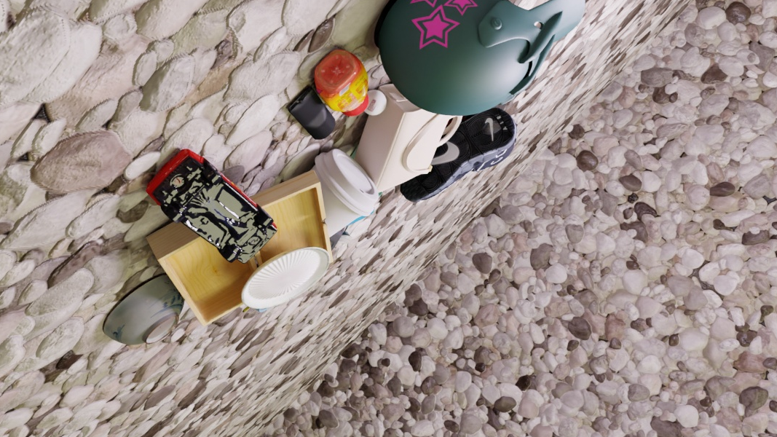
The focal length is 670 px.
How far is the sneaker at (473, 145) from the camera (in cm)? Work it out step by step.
Opposite edges: (399, 188), (516, 129)
Real span parallel to the image plane: about 25.6 cm
Apparent span = sqrt((516 - 399)^2 + (188 - 129)^2) = 131 px
Distance = focal length * real span / apparent span = 670 * 25.6 / 131 = 130.9 cm
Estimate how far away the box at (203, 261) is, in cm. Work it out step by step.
Opposite edges: (159, 265), (320, 184)
Real span parallel to the image plane: about 27.5 cm
Apparent span = sqrt((320 - 159)^2 + (265 - 184)^2) = 180 px
Distance = focal length * real span / apparent span = 670 * 27.5 / 180 = 102.4 cm
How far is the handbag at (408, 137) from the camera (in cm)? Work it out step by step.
Opposite edges: (417, 106), (378, 192)
Real span parallel to the image plane: about 16.5 cm
Apparent span = sqrt((417 - 378)^2 + (192 - 106)^2) = 94 px
Distance = focal length * real span / apparent span = 670 * 16.5 / 94 = 117.6 cm
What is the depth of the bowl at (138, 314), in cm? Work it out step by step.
Opposite edges: (108, 337), (174, 285)
Real span parallel to the image plane: about 13.4 cm
Apparent span = sqrt((174 - 108)^2 + (337 - 285)^2) = 84 px
Distance = focal length * real span / apparent span = 670 * 13.4 / 84 = 106.9 cm
